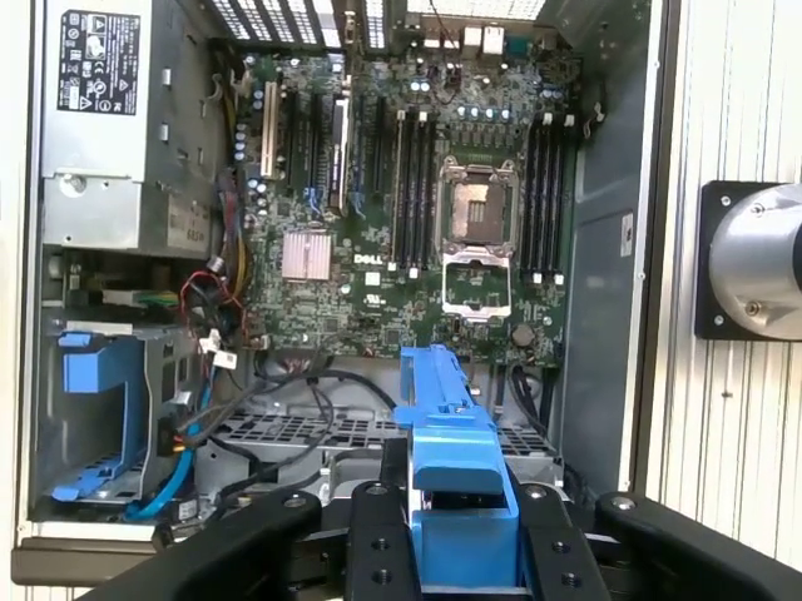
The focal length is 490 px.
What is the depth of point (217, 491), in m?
0.392
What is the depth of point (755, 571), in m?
0.079
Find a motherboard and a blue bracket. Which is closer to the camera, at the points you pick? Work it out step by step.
Motherboard: pixel (405, 180), depth ≈ 46.0 cm
Blue bracket: pixel (466, 547), depth ≈ 9.5 cm
Compare the depths: 9.5 < 46.0
Closer: blue bracket
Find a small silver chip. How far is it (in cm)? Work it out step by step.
Pixel: (307, 249)
Edge pixels: (283, 256), (330, 256)
Apparent span = 330 - 283 = 47 px
Physical span ≈ 4.3 cm
Distance from the camera = focal length · physical span / apparent span = 490 · 4.3 / 47 = 44.8 cm
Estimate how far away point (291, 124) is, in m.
0.452
